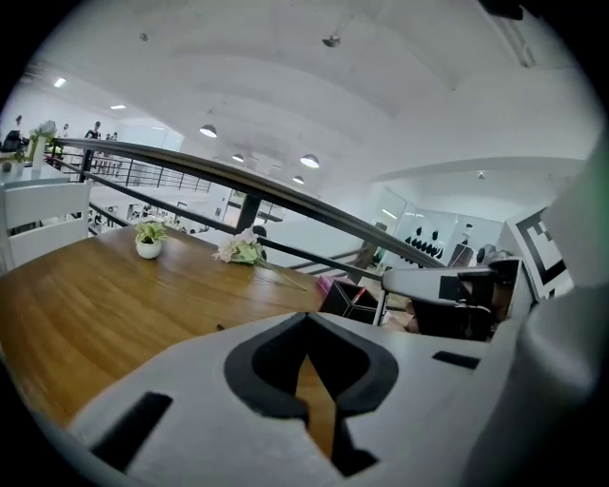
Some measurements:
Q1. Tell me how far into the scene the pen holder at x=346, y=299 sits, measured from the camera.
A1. That's 234 mm.

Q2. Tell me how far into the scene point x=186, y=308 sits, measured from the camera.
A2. That's 197 mm.

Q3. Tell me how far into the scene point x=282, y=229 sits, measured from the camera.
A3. That's 2047 mm.

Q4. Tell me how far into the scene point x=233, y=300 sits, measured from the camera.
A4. That's 275 mm.

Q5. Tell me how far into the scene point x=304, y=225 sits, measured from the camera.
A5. That's 2121 mm.

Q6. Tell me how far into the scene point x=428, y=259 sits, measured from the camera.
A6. That's 732 mm.

